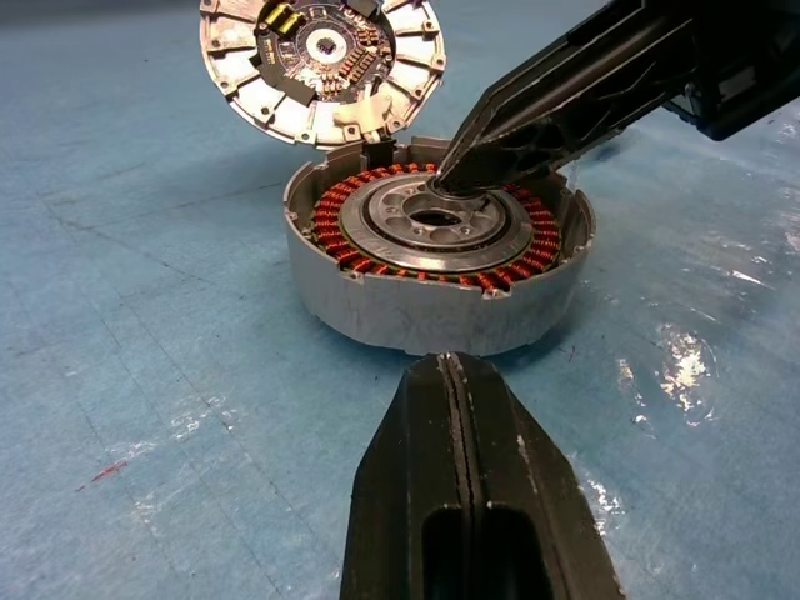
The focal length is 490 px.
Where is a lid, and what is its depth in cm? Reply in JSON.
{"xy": [326, 74], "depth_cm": 18.9}
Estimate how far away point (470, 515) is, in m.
0.062
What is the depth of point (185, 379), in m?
0.137
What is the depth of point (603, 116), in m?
0.133
